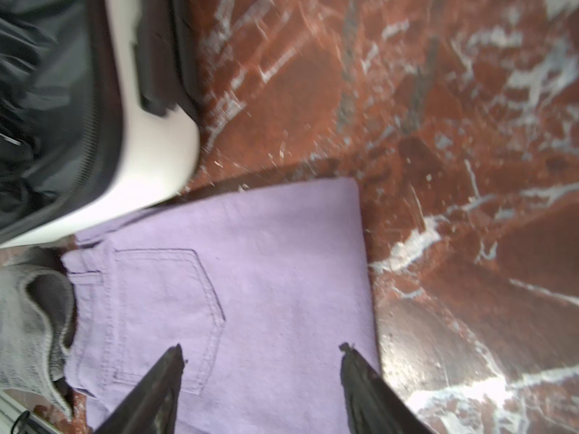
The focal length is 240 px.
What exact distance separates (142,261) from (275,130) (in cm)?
17.6

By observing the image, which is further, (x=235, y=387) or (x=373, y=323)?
(x=235, y=387)

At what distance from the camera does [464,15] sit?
0.502 ft

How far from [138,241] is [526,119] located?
294mm

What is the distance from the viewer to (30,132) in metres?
0.328

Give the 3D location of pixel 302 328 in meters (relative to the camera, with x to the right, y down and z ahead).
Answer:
(0.008, 0.075, 0.178)

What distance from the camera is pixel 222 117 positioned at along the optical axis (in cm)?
21.9

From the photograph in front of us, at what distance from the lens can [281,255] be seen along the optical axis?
176 millimetres

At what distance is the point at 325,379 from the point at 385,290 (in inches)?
2.81

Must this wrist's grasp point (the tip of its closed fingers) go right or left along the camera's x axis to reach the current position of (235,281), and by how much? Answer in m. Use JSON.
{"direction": "left", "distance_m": 0.031}

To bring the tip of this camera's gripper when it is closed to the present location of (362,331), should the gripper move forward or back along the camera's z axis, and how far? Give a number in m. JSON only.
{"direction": "forward", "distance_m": 0.069}

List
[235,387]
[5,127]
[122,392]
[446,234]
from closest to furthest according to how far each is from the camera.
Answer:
[446,234] < [235,387] < [122,392] < [5,127]

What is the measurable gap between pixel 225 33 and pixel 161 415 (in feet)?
0.849

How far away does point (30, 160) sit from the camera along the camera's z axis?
1.049 feet

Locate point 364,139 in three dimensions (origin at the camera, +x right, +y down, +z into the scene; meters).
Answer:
(0.049, -0.049, 0.173)

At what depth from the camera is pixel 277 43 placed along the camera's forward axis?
197 millimetres

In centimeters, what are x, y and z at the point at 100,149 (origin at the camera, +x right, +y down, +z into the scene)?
(-10.9, -3.6, 12.8)

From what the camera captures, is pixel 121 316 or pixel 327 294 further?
pixel 121 316

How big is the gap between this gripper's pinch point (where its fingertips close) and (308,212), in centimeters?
9.3

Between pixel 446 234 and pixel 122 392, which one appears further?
pixel 122 392

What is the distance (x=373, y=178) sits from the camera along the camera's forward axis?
6.77 inches

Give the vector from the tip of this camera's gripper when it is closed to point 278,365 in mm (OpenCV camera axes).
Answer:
(4, 53, 90)

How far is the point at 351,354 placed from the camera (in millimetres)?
88

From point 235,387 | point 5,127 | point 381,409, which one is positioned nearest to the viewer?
point 381,409

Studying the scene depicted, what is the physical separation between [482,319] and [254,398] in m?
0.161

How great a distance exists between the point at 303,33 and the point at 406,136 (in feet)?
0.349

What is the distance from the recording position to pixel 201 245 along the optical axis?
0.201 metres
